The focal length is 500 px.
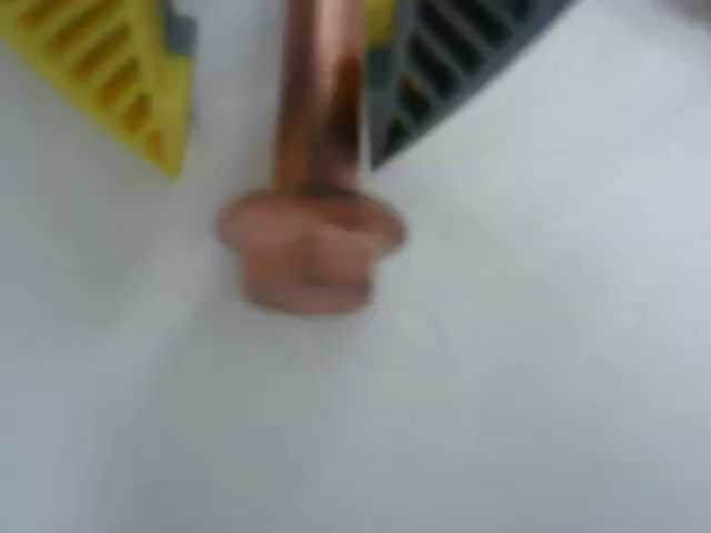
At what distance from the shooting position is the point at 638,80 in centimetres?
11.9

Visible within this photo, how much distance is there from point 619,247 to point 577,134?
0.03 m

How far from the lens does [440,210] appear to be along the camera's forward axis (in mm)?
135

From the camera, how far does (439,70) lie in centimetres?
8.8

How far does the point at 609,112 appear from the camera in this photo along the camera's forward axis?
0.12m

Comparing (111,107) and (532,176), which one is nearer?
(111,107)

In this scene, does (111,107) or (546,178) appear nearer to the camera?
(111,107)

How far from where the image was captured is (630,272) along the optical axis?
12.5cm

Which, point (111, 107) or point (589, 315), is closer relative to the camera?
point (111, 107)

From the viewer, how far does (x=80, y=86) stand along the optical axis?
0.08 m

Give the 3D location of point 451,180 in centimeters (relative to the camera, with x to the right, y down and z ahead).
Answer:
(2.6, -2.3, 13.3)

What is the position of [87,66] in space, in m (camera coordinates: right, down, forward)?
(-0.045, -0.034, 0.085)

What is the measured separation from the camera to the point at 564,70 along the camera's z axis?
0.12 m

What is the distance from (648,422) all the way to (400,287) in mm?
72

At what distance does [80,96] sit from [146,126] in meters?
0.01

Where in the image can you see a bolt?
(317, 166)

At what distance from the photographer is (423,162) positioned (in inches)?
5.28
